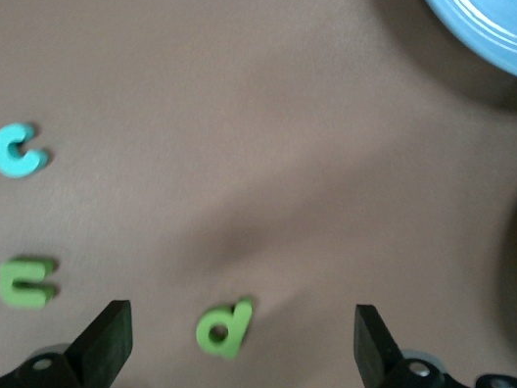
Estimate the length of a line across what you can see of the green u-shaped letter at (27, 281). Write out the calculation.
Physical size ≈ 2.6 cm
Edge pixels: (27, 258), (27, 308)
Size in the image = 308 − 258 = 50 px
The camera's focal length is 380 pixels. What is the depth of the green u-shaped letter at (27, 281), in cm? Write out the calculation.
Depth = focal length × physical size / size in the image = 380 × 2.6 / 50 = 19.8 cm
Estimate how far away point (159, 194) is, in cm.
19.6
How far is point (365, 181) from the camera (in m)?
0.198
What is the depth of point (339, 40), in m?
0.189
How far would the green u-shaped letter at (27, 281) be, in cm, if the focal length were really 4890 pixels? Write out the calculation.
Depth = focal length × physical size / size in the image = 4890 × 2.6 / 50 = 254.3 cm
